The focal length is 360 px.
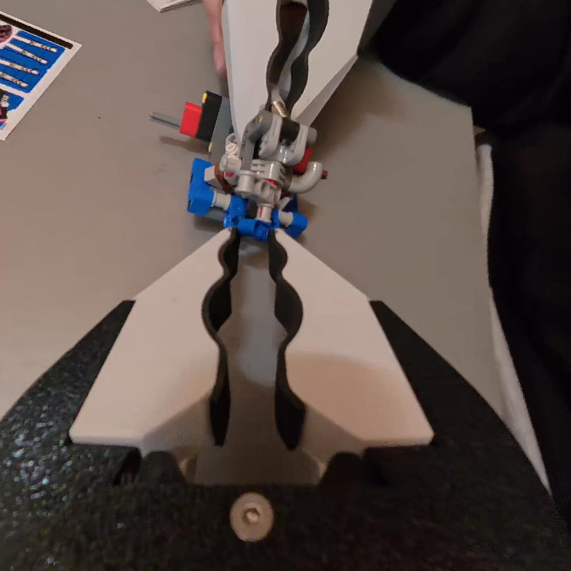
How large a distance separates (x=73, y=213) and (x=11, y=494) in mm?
132

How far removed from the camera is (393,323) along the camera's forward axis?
9.3 cm

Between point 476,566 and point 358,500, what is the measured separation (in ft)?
0.050

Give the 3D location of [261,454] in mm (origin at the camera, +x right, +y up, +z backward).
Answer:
(-11, -68, -148)

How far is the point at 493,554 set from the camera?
51 millimetres

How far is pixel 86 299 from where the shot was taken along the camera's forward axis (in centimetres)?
14.4

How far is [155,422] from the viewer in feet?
0.215

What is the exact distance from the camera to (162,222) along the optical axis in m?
0.169

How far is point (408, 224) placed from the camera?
226 mm

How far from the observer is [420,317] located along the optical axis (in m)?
0.203

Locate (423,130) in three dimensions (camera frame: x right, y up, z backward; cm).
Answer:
(9.9, 11.5, -26.7)

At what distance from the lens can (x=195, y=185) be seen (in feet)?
0.516

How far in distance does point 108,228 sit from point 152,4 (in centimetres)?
17.0

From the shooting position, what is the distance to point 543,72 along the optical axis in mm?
296

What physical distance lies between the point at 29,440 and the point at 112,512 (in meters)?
0.024

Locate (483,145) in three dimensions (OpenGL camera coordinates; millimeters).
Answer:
(194, 141, -369)
